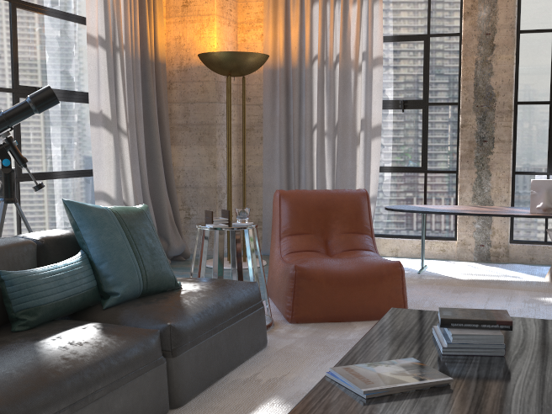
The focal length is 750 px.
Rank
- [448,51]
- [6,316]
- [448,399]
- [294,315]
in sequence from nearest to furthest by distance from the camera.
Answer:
1. [448,399]
2. [6,316]
3. [294,315]
4. [448,51]

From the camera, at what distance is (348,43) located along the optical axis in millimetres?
6861

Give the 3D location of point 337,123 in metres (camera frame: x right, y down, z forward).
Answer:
(0.57, -0.77, 6.89)

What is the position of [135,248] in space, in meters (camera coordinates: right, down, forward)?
(-0.63, 0.19, 3.34)

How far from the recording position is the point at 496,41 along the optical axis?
6.57 metres

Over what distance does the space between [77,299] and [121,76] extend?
132 inches

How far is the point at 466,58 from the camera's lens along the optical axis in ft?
21.9

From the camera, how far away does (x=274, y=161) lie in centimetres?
723

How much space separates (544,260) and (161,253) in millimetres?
4269

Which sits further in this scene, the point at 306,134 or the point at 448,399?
the point at 306,134

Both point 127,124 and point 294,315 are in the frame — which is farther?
point 127,124

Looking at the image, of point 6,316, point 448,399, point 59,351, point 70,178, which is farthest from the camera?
point 70,178

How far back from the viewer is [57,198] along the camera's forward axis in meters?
5.80

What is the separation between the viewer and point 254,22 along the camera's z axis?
7.38 meters

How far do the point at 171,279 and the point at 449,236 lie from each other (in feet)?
13.3

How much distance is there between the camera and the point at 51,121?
18.7 feet

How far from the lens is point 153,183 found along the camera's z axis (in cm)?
655

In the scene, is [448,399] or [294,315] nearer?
[448,399]

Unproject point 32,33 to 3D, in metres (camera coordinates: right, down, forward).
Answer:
(-1.76, -1.26, 5.48)

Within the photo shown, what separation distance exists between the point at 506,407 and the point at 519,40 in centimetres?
509

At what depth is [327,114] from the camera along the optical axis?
6.97 m

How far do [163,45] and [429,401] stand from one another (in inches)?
205

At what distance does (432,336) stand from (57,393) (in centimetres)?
144
